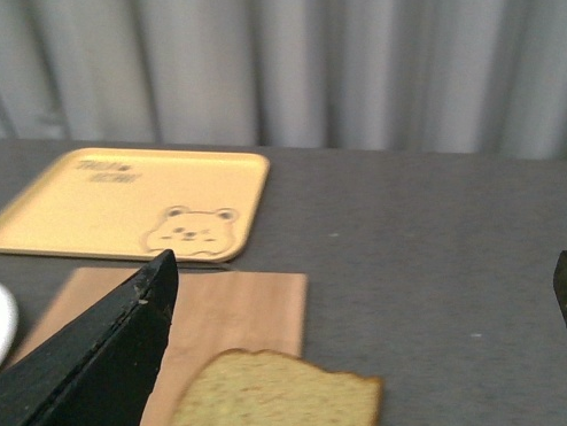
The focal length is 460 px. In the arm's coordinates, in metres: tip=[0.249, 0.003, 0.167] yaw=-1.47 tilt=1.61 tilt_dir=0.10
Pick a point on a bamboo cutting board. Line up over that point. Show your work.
Bamboo cutting board: pixel (251, 311)
Going straight down, the gripper lands: below the image
Gap right in the image ≈ -0.071 m
Gap up in the image ≈ 0.231 m
Image right, in the arm's axes = (cos(yaw), sin(yaw)) = (cos(-1.47), sin(-1.47)) = (0.101, -0.995)
Image up, in the arm's axes = (-sin(yaw), cos(yaw)) = (0.995, 0.101)
Move = gap right · image right + gap up · image up = -0.071 · (0.101, -0.995) + 0.231 · (0.995, 0.101) = (0.223, 0.094) m
Goal = tip + move = (0.249, 0.003) + (0.223, 0.094) = (0.472, 0.097) m
Distance to move = √(0.223² + 0.094²) = 0.242 m
Lined up already (within 0.02 m)? 0.242 ≥ 0.02, so no
